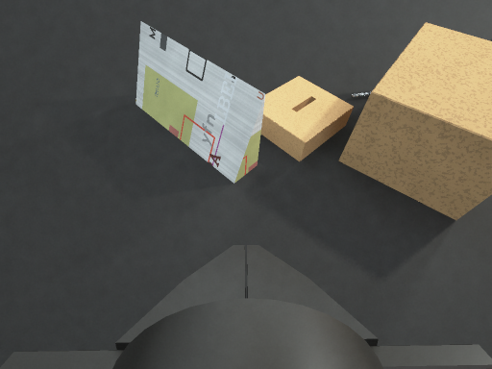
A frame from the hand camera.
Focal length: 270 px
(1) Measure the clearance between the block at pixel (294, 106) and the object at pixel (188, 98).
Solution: 3.3 centimetres
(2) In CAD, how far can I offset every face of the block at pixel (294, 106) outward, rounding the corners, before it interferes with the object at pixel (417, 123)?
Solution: 1.5 centimetres
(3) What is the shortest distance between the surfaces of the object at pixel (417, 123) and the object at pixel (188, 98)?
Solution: 7.8 centimetres
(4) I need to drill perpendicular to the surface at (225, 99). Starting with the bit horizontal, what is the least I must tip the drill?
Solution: 21 degrees
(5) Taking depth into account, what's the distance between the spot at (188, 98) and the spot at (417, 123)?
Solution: 18.1 centimetres
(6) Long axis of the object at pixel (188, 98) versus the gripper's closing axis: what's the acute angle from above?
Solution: 44 degrees
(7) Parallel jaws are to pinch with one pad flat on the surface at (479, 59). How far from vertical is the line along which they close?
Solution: 0 degrees
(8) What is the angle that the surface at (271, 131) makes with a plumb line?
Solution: 0 degrees
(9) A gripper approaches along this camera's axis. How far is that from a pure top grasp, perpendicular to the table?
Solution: 37 degrees
